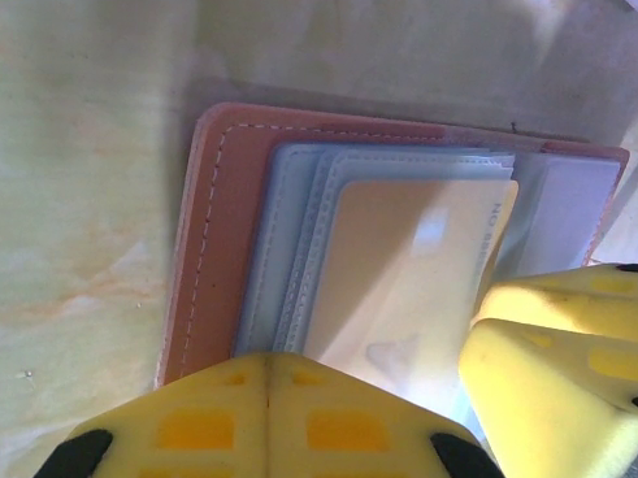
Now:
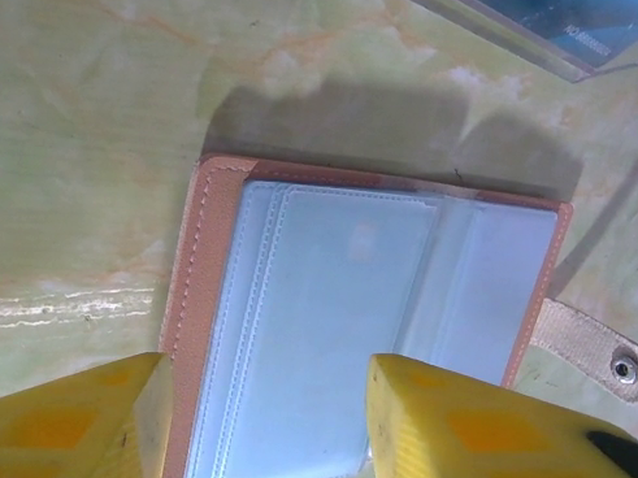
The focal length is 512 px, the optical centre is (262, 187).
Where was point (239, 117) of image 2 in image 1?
[260, 46]
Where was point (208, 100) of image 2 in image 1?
[214, 16]
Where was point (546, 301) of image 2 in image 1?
hidden
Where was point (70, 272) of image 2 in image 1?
out of view
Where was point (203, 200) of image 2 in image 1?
[214, 176]
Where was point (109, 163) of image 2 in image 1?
[52, 122]
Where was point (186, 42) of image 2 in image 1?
out of view
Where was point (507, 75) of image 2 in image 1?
out of view
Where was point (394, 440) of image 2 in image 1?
on the gripper
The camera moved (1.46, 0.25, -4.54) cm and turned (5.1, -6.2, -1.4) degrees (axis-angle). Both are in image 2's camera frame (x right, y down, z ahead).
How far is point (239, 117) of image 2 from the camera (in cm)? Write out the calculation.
In image 1: (260, 46)
Lens distortion: small
Corrected for the turn = (260, 46) rotated by (-5.1, 6.2, 1.4) degrees = (318, 94)
Parallax in x = 318 - 239 = 79 px
Pixels from centre = 318 - 262 = 56 px
Depth = (focal length * move right - pixels from centre * move ahead) / parallax = (512 * 1.46 - 56 * (-4.54)) / 79 = (747.52 - (-254.24)) / 79 = 1001.76 / 79 = 12.7 cm
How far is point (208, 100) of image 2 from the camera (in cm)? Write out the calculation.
In image 1: (214, 16)
Lens distortion: small
Corrected for the turn = (214, 16) rotated by (-5.1, 6.2, 1.4) degrees = (274, 65)
Parallax in x = 274 - 208 = 66 px
Pixels from centre = 274 - 262 = 12 px
Depth = (focal length * move right - pixels from centre * move ahead) / parallax = (512 * 1.46 - 12 * (-4.54)) / 66 = (747.52 - (-54.48)) / 66 = 802 / 66 = 12.2 cm
